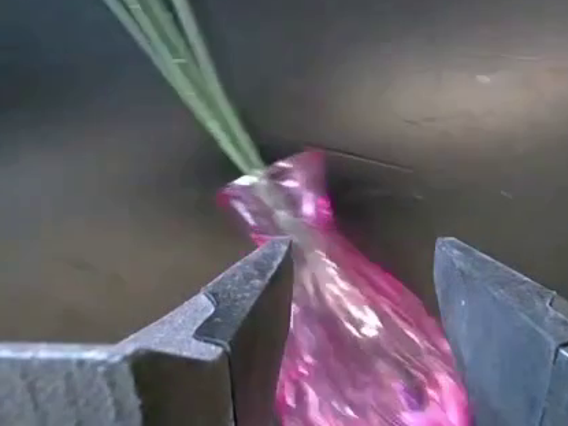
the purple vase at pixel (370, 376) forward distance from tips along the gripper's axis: 21 mm
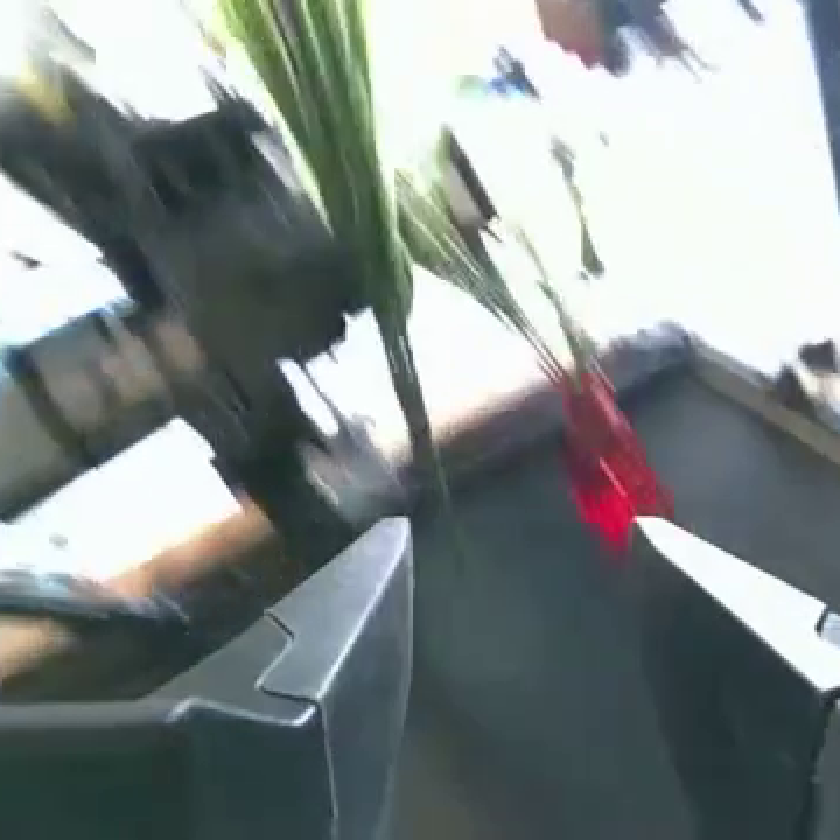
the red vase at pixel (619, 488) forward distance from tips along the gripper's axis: 383 mm
